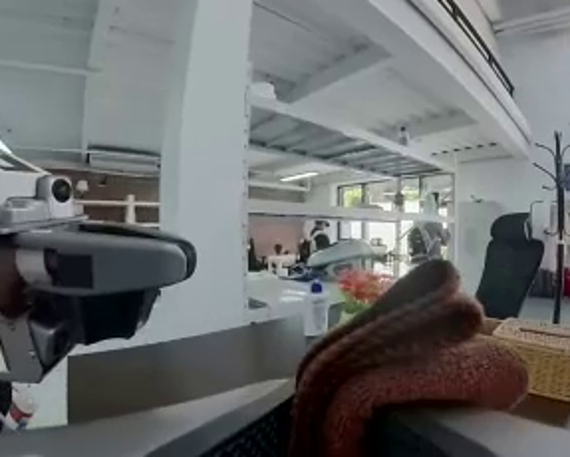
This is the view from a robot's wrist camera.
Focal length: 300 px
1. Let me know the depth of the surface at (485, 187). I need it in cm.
It's 531.2 centimetres away.
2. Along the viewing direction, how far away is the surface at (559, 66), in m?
4.017 metres.
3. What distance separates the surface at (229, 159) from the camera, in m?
The camera is 1.046 metres from the surface at (229, 159).
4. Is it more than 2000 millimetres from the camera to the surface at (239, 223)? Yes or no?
no
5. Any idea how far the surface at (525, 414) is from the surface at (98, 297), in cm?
Approximately 59.2 centimetres.
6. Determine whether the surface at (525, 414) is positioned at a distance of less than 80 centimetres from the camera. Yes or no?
yes
